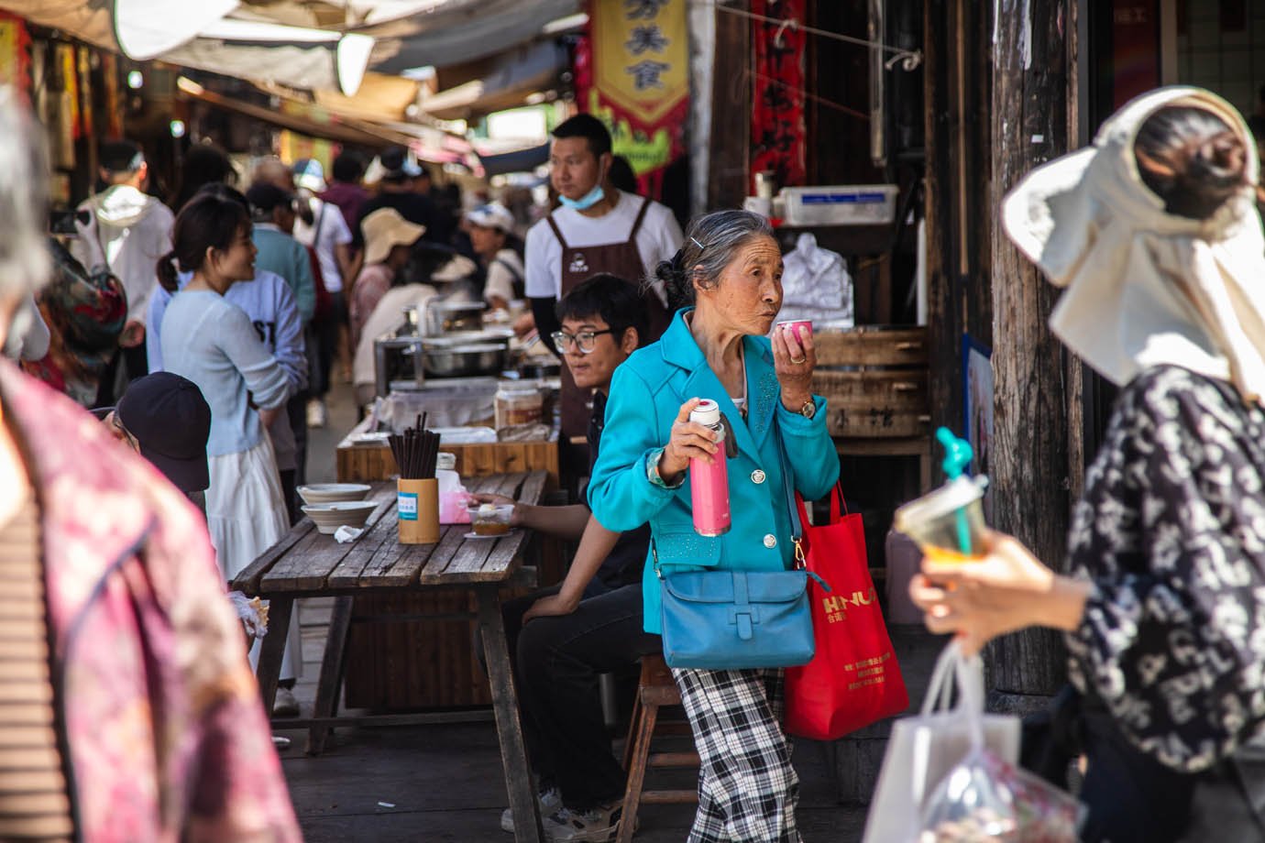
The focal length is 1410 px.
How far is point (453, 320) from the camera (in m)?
7.918
